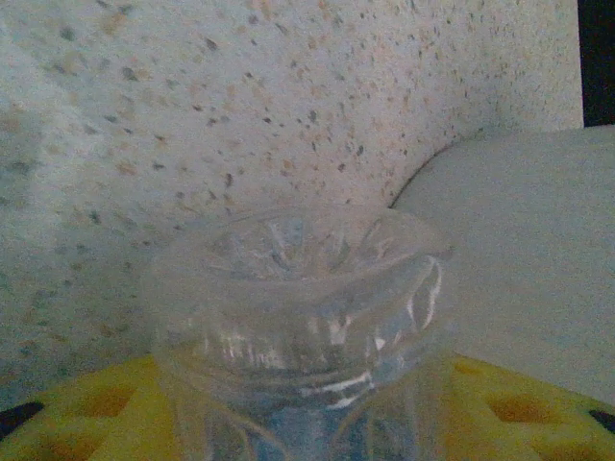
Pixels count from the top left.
How far would I have to move to get from the point at (547, 225) to the point at (55, 179) in a straight line? (Unit: centimeters) Tell me briefly.

I get 13.1 centimetres.

How far would I have to move to get from the point at (592, 38) to the point at (191, 242) in a straight line? (Unit: centimeters) Tell me briefly.

I get 36.0 centimetres.

How far would I have to move to get from the point at (353, 79) to the point at (454, 275) in a straight line? (Unit: centimeters) Tell me briefly.

I get 7.7 centimetres.

Nearer to camera: the point at (55, 179), or the point at (353, 79)? Tell me briefly.

Going with the point at (55, 179).

Camera distance of the point at (184, 448)? (Unit: centimeters) Tell me briefly.

I'd estimate 5.9 centimetres.

Camera distance of the point at (191, 242)? (Unit: centimeters) Tell me briefly.

Roughly 10.1 centimetres from the viewpoint.

Tell me which of the point at (547, 225) and the point at (592, 38) sits nearer to the lens. Tell me briefly.

The nearer one is the point at (547, 225).

